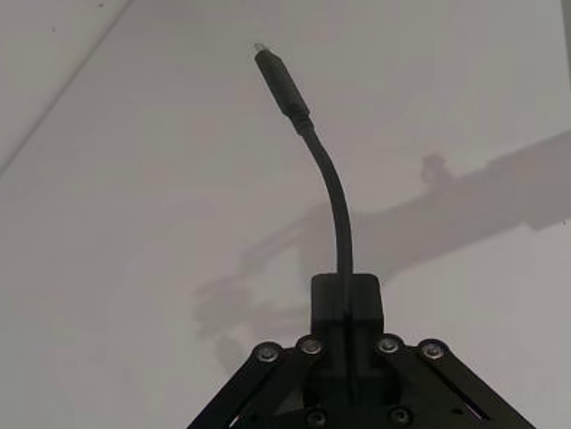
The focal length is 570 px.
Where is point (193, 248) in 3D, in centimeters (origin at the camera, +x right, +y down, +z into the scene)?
(-6.7, 2.5, 42.4)

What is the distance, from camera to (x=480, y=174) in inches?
14.59

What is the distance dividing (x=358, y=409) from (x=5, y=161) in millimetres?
630

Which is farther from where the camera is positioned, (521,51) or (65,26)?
(65,26)

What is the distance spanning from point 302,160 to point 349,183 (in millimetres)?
59

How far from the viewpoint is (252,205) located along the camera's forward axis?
1.433ft

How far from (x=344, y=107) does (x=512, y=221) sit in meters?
0.195

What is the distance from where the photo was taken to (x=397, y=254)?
349 mm

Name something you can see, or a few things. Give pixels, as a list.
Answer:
- cable (336,200)

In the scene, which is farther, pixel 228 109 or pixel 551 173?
pixel 228 109

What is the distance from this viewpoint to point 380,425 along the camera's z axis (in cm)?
11.6

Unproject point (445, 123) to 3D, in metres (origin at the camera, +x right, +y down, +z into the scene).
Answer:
(0.119, -0.067, 0.420)

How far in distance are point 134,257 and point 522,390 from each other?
29.5cm

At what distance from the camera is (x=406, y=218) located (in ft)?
1.207

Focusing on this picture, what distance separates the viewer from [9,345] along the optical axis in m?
0.415

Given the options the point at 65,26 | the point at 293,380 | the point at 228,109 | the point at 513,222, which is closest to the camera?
the point at 293,380

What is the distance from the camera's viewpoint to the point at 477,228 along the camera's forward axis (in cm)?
34.0

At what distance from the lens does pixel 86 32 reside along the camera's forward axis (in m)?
0.810
